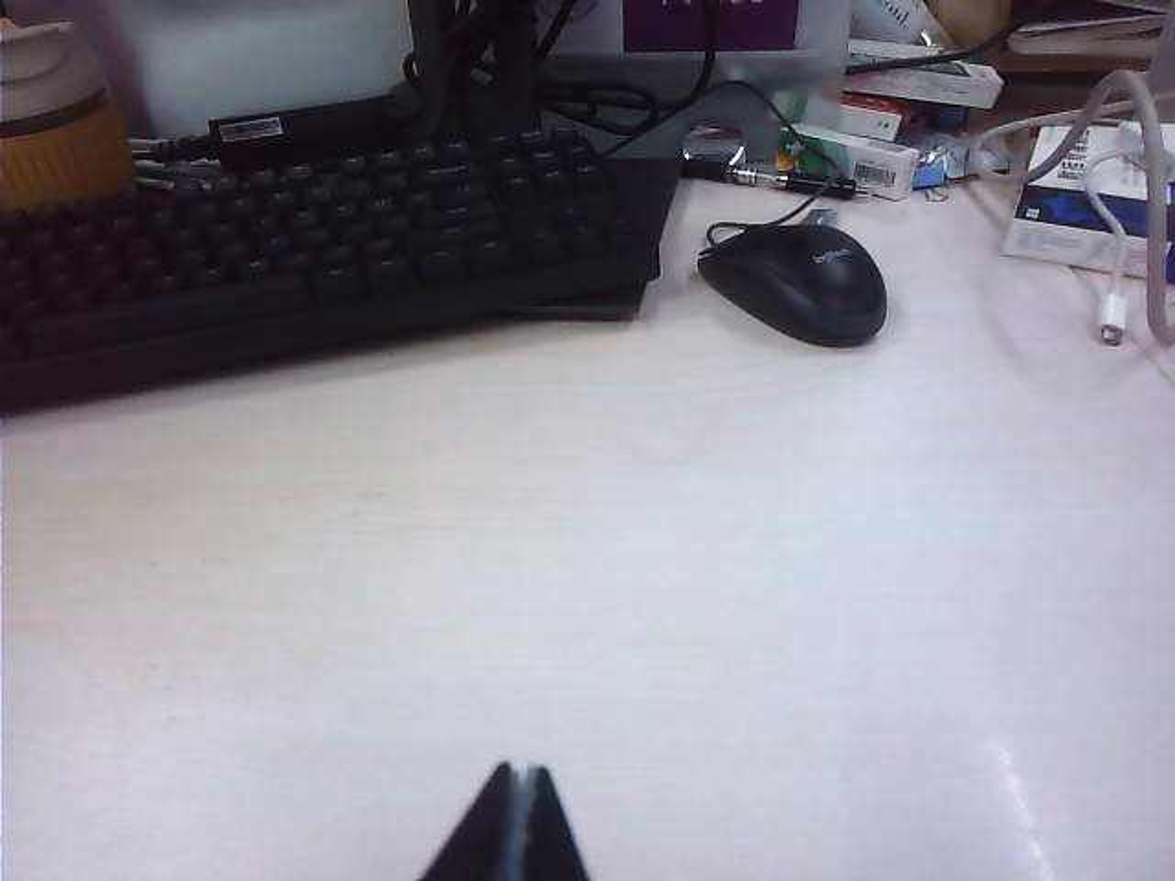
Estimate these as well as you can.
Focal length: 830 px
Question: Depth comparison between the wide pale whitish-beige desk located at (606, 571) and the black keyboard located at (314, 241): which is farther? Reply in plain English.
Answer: That's the black keyboard.

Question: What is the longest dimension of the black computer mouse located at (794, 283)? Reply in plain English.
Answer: It measures roughly 8.9 cm.

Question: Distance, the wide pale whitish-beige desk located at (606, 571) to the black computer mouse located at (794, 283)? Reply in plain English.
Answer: ~18.0 cm

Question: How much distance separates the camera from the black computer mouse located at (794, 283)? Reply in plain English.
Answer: Its depth is about 38.9 cm.

